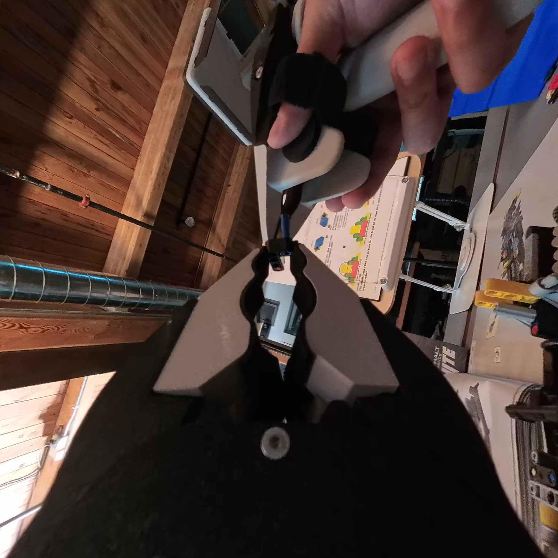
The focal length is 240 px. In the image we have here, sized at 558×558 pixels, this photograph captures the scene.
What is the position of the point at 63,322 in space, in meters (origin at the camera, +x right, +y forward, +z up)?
(-1.576, 1.750, -0.321)

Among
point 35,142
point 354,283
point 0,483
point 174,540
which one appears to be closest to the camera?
point 174,540

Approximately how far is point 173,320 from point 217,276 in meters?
3.41

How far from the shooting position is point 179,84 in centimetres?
243.7

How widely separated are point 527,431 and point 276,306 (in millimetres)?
4177

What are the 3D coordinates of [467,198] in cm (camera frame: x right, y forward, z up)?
(103.8, 130.1, 44.4)

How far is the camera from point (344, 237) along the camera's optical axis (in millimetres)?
528

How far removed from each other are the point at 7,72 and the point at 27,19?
417mm

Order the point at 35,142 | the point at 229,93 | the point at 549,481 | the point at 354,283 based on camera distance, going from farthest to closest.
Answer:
the point at 35,142 → the point at 229,93 → the point at 354,283 → the point at 549,481

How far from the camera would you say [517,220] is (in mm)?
276

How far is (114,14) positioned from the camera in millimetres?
2105

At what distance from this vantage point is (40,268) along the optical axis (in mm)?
1436

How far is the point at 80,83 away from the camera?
78.57 inches

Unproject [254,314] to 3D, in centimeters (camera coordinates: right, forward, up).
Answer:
(-1.1, 10.9, -1.6)

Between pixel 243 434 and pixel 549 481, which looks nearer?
pixel 243 434

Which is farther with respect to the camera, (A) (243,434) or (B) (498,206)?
(B) (498,206)

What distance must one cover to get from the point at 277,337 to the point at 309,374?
14.209 feet

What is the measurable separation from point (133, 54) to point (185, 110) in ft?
2.08

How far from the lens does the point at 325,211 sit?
0.58 m

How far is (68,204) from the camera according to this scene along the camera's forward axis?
205.0cm

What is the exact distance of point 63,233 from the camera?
2062 millimetres

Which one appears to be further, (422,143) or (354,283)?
(354,283)

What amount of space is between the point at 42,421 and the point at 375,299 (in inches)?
127.81
